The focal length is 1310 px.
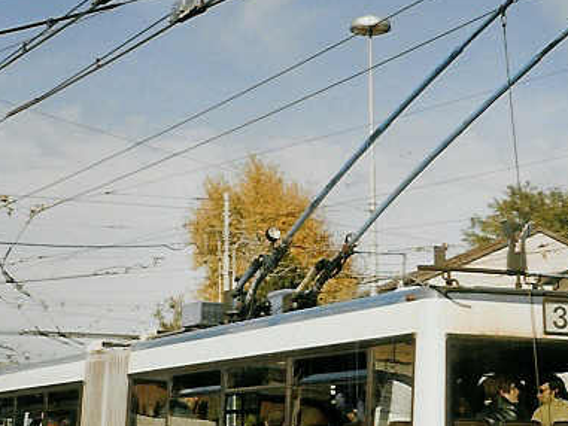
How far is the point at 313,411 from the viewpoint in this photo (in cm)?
1142

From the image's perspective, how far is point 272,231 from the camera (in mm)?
16992

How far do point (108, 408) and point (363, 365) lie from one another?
5994 mm

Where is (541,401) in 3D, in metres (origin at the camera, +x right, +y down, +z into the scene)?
(2.03, 1.48, 10.20)

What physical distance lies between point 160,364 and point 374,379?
4.67 m

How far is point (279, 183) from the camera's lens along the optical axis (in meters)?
57.2

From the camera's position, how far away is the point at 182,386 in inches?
551

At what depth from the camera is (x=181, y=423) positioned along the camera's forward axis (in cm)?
1399

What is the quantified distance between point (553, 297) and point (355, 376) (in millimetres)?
1750

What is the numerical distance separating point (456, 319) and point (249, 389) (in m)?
3.09

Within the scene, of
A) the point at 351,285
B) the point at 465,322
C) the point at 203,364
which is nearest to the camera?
the point at 465,322

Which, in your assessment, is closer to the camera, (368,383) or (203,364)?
(368,383)

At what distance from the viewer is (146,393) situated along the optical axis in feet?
48.8

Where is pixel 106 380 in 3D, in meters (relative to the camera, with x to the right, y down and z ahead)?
(-2.19, 2.07, 16.09)

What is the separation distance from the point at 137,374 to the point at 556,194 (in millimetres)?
50655

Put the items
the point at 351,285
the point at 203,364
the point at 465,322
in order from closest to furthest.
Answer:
the point at 465,322 < the point at 203,364 < the point at 351,285

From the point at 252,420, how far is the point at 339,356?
1683 mm

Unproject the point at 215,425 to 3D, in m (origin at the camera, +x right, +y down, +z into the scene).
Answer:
(-0.69, 2.15, 13.16)

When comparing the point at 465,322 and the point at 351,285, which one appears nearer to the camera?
the point at 465,322

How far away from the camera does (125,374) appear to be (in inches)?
612

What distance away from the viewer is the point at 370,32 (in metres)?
23.3

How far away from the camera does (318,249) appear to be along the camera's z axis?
53.6m
